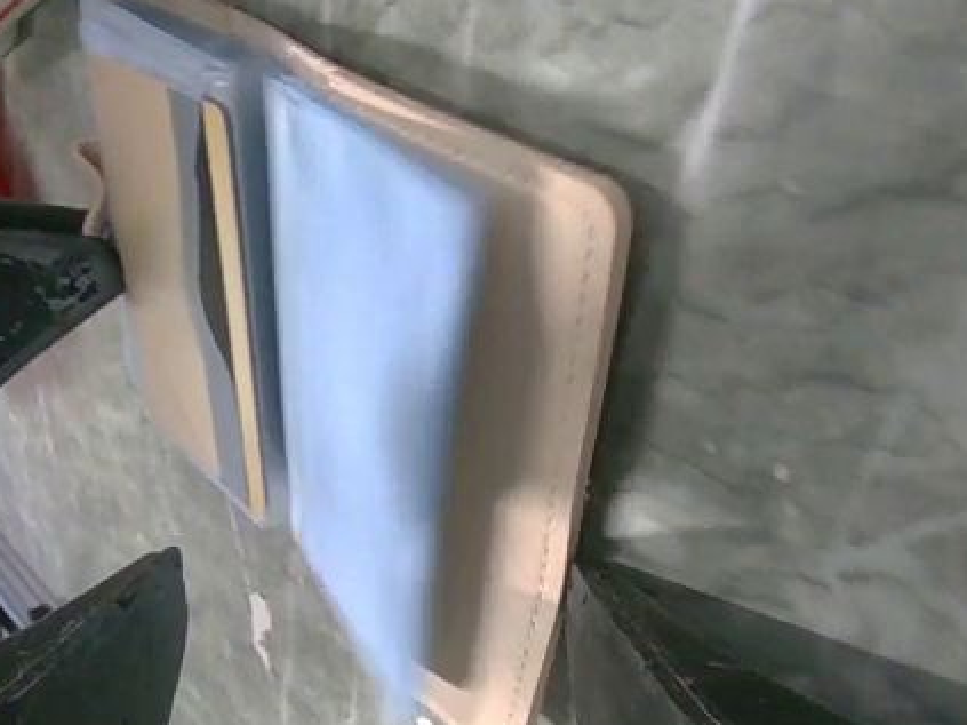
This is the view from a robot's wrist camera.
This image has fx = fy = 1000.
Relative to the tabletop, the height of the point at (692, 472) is 0.0cm.
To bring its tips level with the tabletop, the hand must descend 2.8cm.
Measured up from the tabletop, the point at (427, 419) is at 1.6cm.
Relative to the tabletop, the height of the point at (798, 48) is 0.0cm.
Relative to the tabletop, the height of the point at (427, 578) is 1.5cm.
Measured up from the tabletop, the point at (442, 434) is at 1.5cm.
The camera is 9.1cm above the tabletop.
